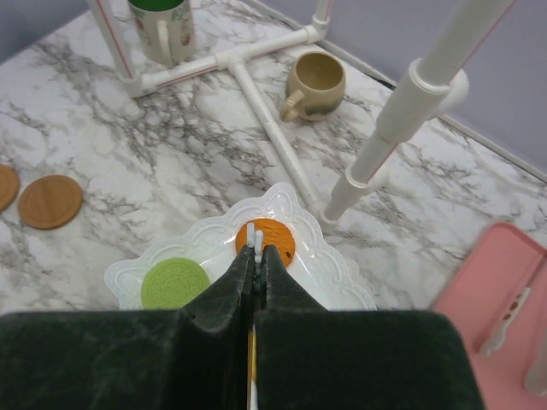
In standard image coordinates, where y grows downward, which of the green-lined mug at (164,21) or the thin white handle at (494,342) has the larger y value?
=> the thin white handle
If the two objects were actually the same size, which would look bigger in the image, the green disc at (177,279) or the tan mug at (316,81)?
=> the green disc
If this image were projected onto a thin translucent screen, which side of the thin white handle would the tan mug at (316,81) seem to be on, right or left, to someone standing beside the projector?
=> left
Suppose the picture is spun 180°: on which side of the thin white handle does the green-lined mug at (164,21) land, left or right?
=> right
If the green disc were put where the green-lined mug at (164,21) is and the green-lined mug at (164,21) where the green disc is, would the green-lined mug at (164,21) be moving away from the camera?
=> no
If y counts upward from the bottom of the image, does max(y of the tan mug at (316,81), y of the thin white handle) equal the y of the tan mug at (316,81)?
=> yes
